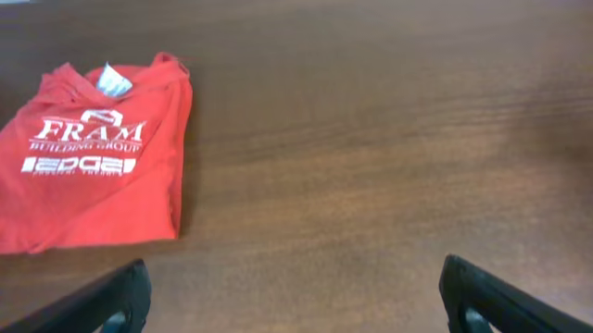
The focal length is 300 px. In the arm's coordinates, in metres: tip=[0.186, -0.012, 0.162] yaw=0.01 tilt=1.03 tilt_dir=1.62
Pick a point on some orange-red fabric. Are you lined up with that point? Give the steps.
Orange-red fabric: pixel (91, 144)
Going straight down, the gripper lands at: (308, 324)
Offset right in the image: about -0.210 m
Offset up in the image: about 0.151 m
Image right, in the arm's axes = (cos(yaw), sin(yaw)) = (cos(0.01), sin(0.01)) = (1.000, 0.010)
Image up, in the arm's axes = (-sin(yaw), cos(yaw)) = (-0.010, 1.000)
Move = offset right * image right + offset up * image up = -0.210 * (1.000, 0.010) + 0.151 * (-0.010, 1.000) = (-0.212, 0.149) m
New position = tip + move = (0.186, -0.012) + (-0.212, 0.149) = (-0.026, 0.137) m
Distance to move = sqrt((-0.212)^2 + 0.149^2) = 0.259 m
Lined up (within 0.02 m)? 0.259 >= 0.02, so no
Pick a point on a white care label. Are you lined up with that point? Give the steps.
White care label: pixel (114, 84)
Going straight down, the gripper lands at: (308, 324)
Offset right in the image: about -0.213 m
Offset up in the image: about 0.231 m
Image right, in the arm's axes = (cos(yaw), sin(yaw)) = (cos(0.01), sin(0.01)) = (1.000, 0.010)
Image up, in the arm's axes = (-sin(yaw), cos(yaw)) = (-0.010, 1.000)
Move = offset right * image right + offset up * image up = -0.213 * (1.000, 0.010) + 0.231 * (-0.010, 1.000) = (-0.215, 0.229) m
New position = tip + move = (0.186, -0.012) + (-0.215, 0.229) = (-0.029, 0.217) m
Distance to move = sqrt((-0.215)^2 + 0.229^2) = 0.314 m
Lined up (within 0.02 m)? 0.314 >= 0.02, so no
